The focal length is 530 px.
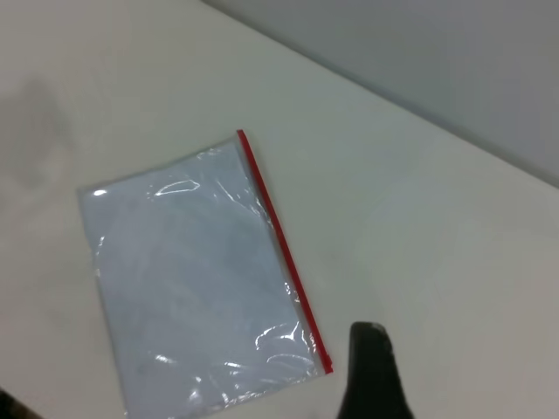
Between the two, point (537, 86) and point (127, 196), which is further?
point (127, 196)

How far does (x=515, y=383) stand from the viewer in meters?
0.618

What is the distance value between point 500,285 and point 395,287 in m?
0.129

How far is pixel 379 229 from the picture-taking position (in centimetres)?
68.4

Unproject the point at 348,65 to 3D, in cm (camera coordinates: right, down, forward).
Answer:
(10.4, -21.2, 75.8)

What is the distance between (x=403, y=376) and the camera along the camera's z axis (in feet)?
2.033

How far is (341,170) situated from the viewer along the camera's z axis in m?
0.713

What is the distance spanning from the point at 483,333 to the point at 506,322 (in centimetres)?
3.2

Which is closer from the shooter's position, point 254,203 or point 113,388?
point 113,388

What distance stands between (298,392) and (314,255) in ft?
0.541

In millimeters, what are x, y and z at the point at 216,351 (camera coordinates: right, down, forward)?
(-69, 162, 628)

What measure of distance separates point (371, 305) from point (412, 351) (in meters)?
0.069

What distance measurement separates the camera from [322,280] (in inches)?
25.96

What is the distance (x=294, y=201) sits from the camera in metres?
0.696

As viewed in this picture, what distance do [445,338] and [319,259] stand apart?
17.6 cm

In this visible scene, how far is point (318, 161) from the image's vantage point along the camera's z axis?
717mm

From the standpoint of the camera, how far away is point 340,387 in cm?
61.5

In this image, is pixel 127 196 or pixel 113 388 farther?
pixel 127 196

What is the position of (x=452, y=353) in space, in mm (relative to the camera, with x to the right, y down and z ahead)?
(208, 164, 630)

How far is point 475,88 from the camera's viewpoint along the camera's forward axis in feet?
2.172

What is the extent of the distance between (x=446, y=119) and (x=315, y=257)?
0.271 meters
